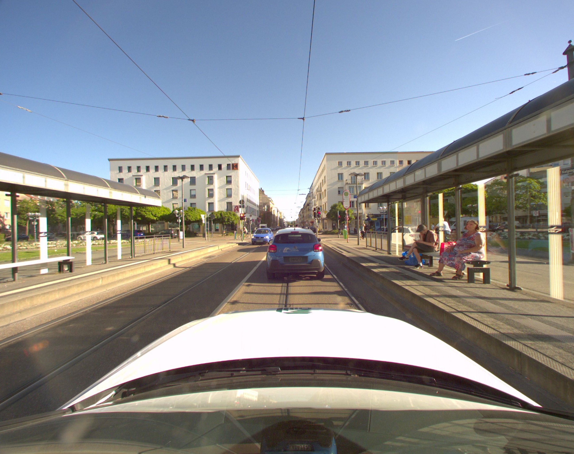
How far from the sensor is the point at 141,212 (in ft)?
119

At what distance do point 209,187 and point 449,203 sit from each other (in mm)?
48176

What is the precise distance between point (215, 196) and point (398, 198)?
4674 cm

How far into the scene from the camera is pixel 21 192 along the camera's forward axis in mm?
5483

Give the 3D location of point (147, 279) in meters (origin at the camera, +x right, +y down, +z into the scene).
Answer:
(-4.38, 1.63, 6.57)

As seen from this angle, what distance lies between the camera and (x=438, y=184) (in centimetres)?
622

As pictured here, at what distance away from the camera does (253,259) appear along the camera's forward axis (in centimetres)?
1010

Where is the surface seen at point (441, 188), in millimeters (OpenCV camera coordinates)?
(4206, -1028, 6001)

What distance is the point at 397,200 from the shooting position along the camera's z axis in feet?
28.4

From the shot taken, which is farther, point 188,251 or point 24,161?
point 188,251

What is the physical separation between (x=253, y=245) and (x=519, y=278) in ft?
52.7

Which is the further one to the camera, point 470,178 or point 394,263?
point 394,263

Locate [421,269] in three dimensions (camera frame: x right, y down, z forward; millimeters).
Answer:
(3522, 1169, 5809)

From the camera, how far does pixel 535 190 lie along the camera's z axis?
56.5m

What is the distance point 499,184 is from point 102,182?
82.2m

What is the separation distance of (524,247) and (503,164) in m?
12.2

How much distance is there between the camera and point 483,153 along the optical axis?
10.5 feet

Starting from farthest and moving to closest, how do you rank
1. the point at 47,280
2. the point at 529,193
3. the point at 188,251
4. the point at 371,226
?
1. the point at 529,193
2. the point at 371,226
3. the point at 188,251
4. the point at 47,280

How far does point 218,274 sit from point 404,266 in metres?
5.84

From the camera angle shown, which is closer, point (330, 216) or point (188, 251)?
point (188, 251)

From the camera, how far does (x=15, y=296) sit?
4.07m

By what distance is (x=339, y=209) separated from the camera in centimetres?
3884

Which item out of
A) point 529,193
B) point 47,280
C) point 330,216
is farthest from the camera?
point 529,193
